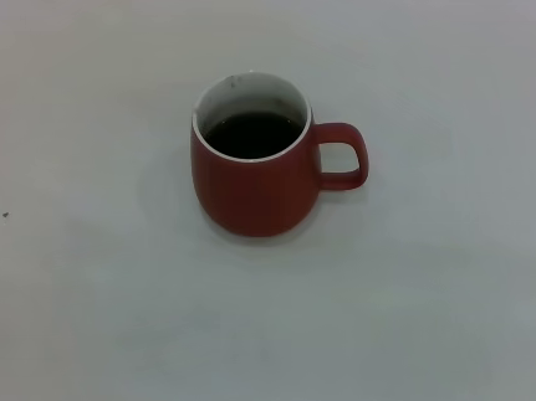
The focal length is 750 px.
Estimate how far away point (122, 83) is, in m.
0.64
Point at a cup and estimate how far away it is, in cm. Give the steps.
Pixel: (254, 183)
Edges: (225, 80), (307, 213)
Size in the image = √((307 − 225)² + (213 − 80)²) = 156 px
True size ≈ 11.0 cm
Depth = focal length × true size ÷ size in the image = 750 × 11.0 ÷ 156 = 52.9 cm
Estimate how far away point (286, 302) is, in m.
0.54
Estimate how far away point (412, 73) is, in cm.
65.2
